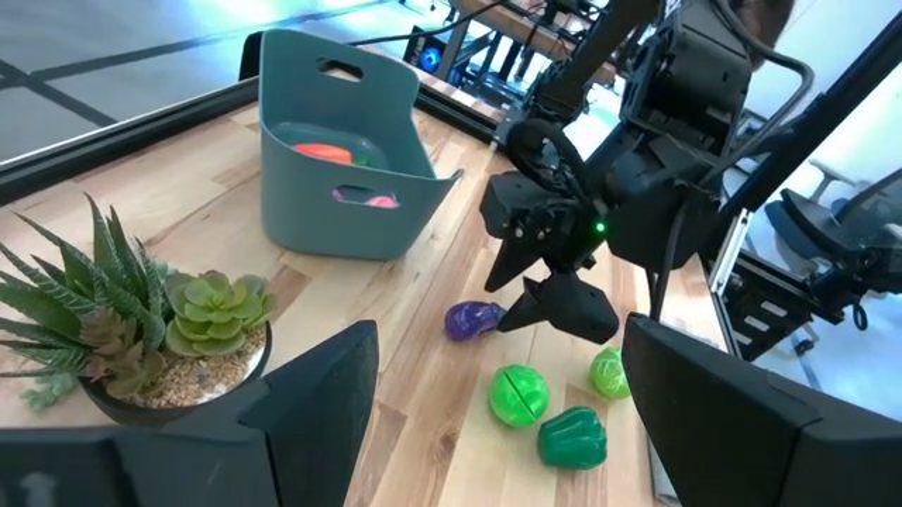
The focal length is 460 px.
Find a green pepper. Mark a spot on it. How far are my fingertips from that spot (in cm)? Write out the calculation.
Where the fingertips would meet: at (497, 338), depth ≈ 11.0 cm
Green pepper: at (571, 437), depth ≈ 36.5 cm
Forward = object depth - fingertip depth = 36.5 - 11.0 = 25.5 cm
Right of the fingertips ≈ 8.3 cm
Down from the fingertips ≈ 12.5 cm
Straight-line distance = sqrt(forward^2 + right^2 + down^2) = sqrt(25.5^2 + 8.3^2 + 12.5^2) = 29.6 cm
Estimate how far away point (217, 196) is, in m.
0.457
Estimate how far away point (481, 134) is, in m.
0.809
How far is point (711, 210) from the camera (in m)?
0.276
